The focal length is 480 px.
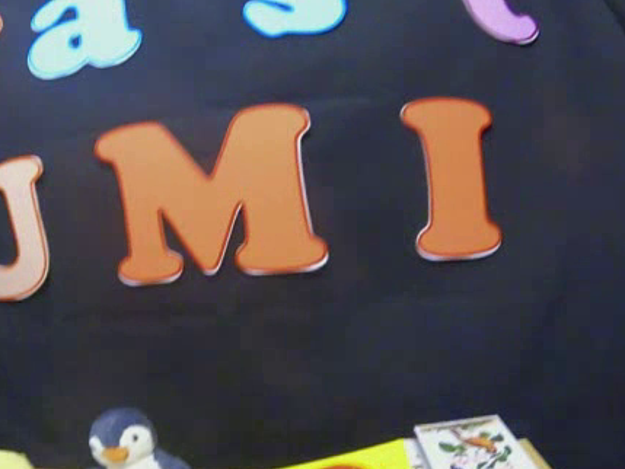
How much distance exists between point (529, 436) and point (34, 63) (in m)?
1.289

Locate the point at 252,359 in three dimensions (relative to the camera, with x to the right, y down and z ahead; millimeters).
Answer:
(-99, 246, 802)

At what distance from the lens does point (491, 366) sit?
0.815 metres

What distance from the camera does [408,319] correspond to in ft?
2.646

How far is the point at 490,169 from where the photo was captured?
80.6cm

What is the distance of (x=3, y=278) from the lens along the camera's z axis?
2.656 ft

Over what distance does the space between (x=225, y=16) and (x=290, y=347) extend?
0.687m

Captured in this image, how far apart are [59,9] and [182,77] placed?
1.130 ft

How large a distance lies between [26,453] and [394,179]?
3.355 ft

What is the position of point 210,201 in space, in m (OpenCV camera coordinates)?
(-0.168, -0.065, 0.796)

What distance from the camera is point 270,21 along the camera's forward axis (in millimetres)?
793

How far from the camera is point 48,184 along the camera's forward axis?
0.798 metres

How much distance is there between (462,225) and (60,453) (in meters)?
0.971

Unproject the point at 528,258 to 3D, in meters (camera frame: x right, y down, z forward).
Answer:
(0.399, 0.025, 0.813)

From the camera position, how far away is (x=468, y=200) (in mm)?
805

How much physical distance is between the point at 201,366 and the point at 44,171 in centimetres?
51.7

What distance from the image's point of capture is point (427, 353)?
0.808m

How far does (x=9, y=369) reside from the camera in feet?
2.685
